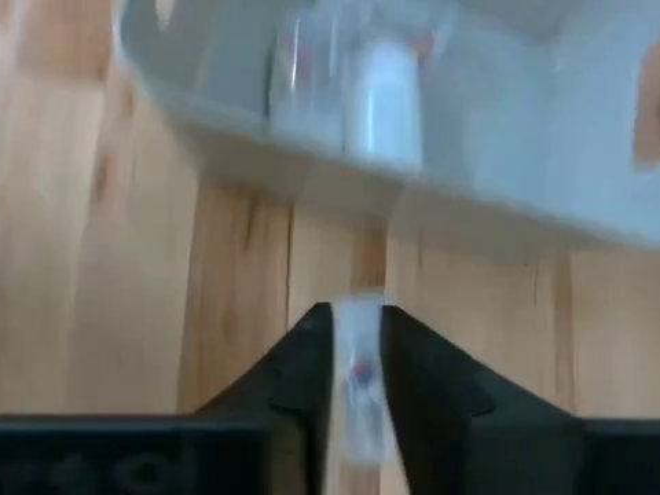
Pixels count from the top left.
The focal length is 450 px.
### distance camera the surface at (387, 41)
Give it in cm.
It's roughly 20.8 cm from the lens.

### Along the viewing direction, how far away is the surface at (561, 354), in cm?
21.8 cm.

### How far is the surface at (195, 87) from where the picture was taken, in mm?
Roughly 203 mm.

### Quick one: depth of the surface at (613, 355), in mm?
I'd say 223 mm.

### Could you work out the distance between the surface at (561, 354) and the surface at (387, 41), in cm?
Roughly 17.1 cm.

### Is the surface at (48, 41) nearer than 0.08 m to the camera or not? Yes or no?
No.

